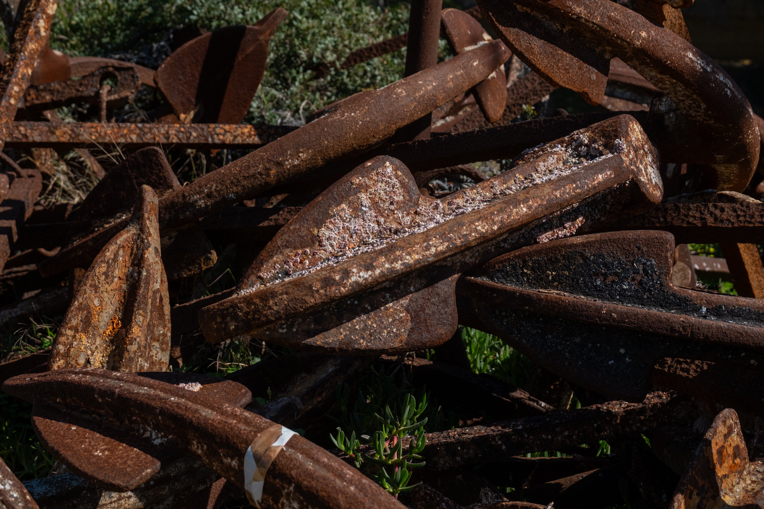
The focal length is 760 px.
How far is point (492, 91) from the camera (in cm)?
144.1
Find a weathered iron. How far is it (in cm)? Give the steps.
Position in the image: (314, 144)
Opposite edges: (43, 270), (505, 52)
Size in the image = sqrt((505 - 43)**2 + (270 - 52)**2) = 511 px
Actual size ~ 75.0 cm
Depth = focal length * actual size / size in the image = 760 * 75.0 / 511 = 111.5 cm
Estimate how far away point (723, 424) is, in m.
0.790
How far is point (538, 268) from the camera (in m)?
0.926
